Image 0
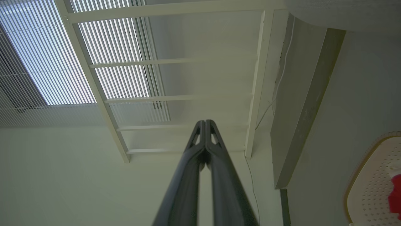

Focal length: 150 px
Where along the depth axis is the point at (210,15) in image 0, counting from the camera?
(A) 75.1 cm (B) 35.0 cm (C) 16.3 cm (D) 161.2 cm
A
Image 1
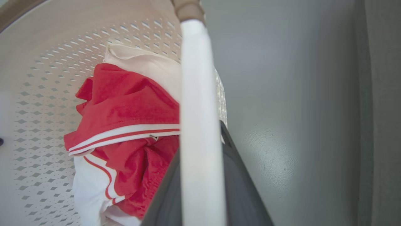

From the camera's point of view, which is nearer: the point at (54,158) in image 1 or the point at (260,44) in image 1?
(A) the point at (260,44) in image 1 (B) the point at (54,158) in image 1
B
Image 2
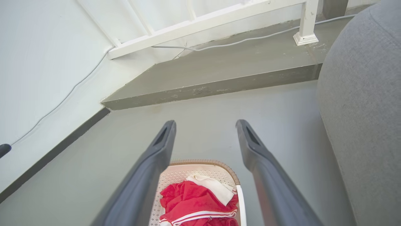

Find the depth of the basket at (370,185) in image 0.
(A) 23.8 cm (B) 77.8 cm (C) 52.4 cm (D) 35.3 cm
D
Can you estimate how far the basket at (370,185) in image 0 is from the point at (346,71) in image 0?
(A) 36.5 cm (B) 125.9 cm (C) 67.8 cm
A
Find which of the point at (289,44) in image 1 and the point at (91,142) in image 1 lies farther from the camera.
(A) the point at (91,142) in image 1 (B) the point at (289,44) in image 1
B
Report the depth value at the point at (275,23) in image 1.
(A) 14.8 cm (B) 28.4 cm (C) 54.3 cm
B
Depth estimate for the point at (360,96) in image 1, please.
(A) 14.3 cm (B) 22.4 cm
B
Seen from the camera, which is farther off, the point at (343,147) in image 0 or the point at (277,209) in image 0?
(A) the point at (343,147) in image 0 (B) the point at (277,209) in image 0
B
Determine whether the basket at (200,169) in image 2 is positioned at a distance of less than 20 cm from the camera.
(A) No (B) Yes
A
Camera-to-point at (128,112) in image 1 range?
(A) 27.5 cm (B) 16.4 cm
B
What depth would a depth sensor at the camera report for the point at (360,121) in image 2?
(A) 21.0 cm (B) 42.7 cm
A
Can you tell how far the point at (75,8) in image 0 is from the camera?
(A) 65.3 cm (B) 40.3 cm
A
